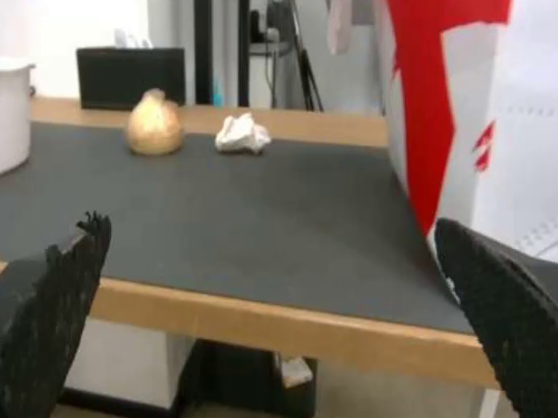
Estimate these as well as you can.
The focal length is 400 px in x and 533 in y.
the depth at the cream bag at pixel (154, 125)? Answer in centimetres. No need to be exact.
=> 54cm
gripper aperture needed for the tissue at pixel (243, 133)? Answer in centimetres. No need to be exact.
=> 5cm
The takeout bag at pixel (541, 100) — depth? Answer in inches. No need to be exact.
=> 8in
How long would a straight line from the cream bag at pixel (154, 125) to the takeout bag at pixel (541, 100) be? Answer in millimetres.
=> 435mm
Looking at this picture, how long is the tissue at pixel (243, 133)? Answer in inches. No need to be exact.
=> 3in
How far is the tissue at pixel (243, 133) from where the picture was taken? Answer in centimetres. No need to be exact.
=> 54cm
